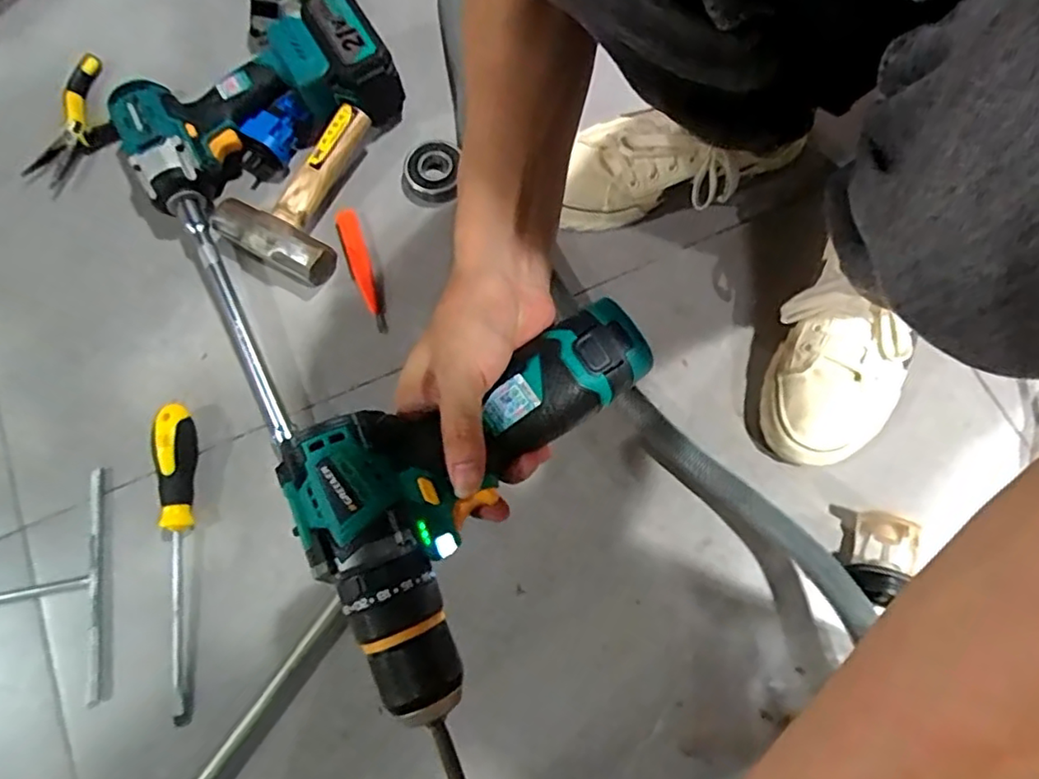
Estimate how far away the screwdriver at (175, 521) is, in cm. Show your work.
Opposite edges: (173, 402), (173, 721)
Real size across the view ≈ 25.7 cm
Size in pixels = 721 − 402 = 319 px
Focal length ≈ 620 px
Depth = focal length × real size / size in pixels = 620 × 25.7 / 319 = 49.9 cm
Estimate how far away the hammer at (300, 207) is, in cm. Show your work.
Opposite edges: (224, 238), (371, 120)
Real size across the view ≈ 17.9 cm
Size in pixels = √((371 − 224)² + (238 − 120)²) = 189 px
Depth = focal length × real size / size in pixels = 620 × 17.9 / 189 = 58.7 cm
